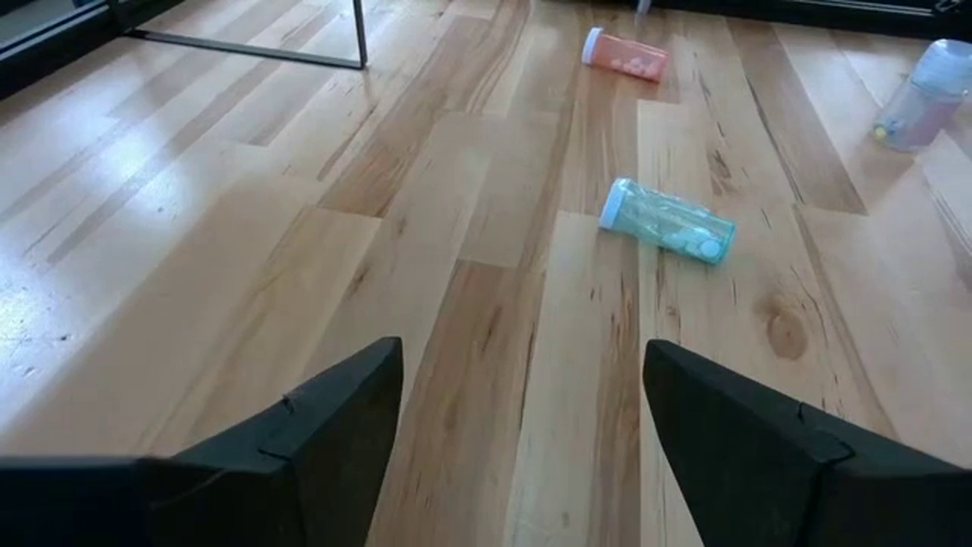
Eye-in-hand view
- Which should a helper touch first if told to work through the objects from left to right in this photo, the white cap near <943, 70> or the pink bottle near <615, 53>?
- The pink bottle.
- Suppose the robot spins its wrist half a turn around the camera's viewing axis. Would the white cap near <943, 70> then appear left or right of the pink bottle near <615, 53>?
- Left.
